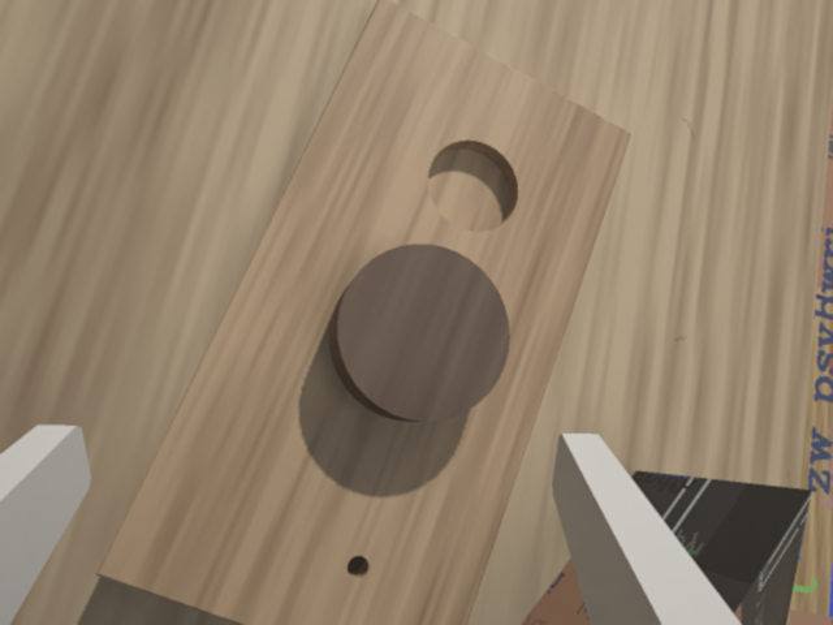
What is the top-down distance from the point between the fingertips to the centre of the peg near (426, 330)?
4 centimeters
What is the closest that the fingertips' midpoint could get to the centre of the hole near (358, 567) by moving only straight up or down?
3 centimeters
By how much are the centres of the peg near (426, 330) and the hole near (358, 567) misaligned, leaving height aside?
5 centimeters
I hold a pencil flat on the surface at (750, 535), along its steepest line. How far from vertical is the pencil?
0 degrees
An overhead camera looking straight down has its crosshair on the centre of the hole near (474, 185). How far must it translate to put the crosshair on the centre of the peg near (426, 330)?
4 centimeters
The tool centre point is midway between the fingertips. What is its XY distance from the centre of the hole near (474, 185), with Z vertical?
8 centimeters
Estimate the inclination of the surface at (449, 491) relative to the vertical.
90 degrees
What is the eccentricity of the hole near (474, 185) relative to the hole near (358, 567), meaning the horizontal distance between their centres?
10 centimeters
